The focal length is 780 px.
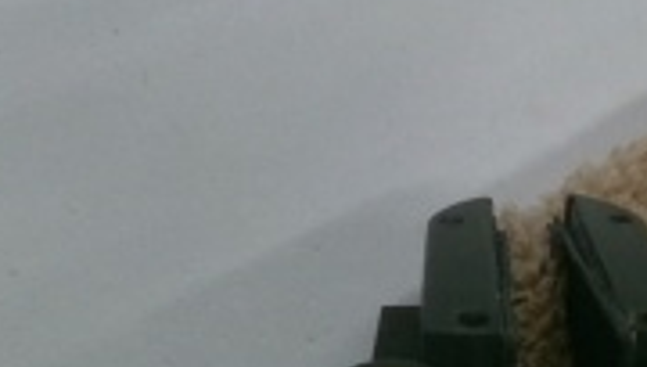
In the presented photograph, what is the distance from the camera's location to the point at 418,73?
132 mm

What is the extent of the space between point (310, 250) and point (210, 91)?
31 mm

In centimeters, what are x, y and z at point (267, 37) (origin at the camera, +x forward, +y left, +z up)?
(13.4, 0.9, 2.4)

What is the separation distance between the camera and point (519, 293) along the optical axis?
9.4 cm

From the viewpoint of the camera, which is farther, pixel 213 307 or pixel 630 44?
pixel 630 44

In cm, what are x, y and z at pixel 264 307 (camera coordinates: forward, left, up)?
(11.1, 0.8, -1.7)

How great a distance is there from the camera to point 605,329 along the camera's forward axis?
74mm

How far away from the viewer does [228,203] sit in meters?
0.12

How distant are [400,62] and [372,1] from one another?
14 mm

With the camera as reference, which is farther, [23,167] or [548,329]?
[23,167]

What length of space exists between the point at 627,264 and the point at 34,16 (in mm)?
100

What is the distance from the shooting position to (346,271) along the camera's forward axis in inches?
4.49

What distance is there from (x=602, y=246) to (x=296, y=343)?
0.04 meters

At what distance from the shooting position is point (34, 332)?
10.9 cm

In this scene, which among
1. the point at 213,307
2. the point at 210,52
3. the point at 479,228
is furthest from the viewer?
the point at 210,52

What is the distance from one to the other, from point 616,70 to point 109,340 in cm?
9.4

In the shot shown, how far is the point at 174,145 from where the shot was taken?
12.3cm

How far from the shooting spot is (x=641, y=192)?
103mm

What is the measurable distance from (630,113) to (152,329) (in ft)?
0.28

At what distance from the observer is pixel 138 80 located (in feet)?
0.42

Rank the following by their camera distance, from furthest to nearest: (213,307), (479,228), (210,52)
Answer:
1. (210,52)
2. (213,307)
3. (479,228)

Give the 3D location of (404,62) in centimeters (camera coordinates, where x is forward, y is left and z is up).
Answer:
(13.3, -1.4, 2.0)

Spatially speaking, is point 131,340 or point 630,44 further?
point 630,44
